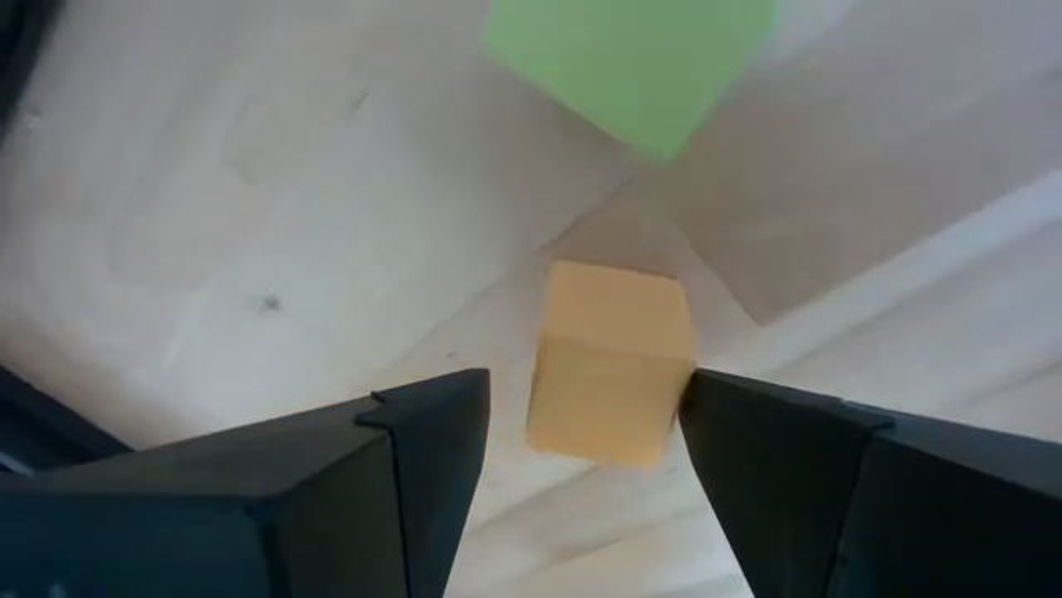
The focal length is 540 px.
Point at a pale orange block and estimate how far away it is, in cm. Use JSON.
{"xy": [614, 366], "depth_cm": 10.1}
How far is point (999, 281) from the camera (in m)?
0.120
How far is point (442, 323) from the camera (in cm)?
13.7
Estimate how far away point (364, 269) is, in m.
0.132
